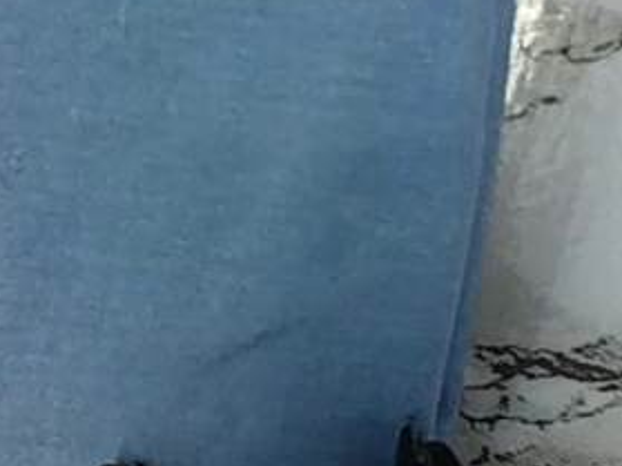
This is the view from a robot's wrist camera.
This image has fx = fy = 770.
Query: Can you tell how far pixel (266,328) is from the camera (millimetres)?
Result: 111
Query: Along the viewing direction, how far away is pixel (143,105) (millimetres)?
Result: 113
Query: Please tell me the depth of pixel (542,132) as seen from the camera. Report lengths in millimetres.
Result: 110
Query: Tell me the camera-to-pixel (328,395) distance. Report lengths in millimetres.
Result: 110
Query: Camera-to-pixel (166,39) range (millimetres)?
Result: 112
